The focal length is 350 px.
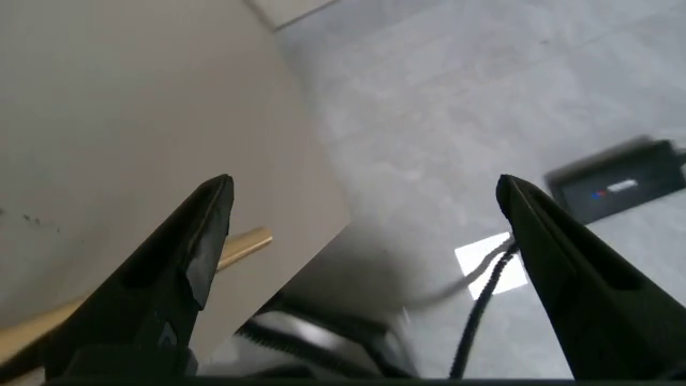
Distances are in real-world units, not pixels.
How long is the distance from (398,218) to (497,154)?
0.237m

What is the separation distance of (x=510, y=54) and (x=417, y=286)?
50.7 centimetres

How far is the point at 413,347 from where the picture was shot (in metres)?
0.757

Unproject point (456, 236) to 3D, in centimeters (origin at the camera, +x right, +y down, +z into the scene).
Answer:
(23.6, 9.2, 72.6)

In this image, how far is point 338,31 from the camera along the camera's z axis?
0.729 meters

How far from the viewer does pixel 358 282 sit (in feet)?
2.528

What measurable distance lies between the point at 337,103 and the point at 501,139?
34.3 centimetres

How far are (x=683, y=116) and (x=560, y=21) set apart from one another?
28.1cm

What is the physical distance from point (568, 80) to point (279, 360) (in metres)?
0.727

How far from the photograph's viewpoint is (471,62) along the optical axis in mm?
695

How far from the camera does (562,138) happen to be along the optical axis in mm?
677

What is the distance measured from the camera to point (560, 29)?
0.664 m

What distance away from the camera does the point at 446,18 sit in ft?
2.269

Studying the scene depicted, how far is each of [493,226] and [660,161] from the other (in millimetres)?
308

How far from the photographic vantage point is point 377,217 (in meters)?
0.753

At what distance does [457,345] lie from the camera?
0.741 meters

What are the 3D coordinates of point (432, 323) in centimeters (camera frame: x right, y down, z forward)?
(19.3, 28.1, 74.6)

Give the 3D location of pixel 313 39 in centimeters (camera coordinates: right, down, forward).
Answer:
(-6.1, -32.5, 74.0)
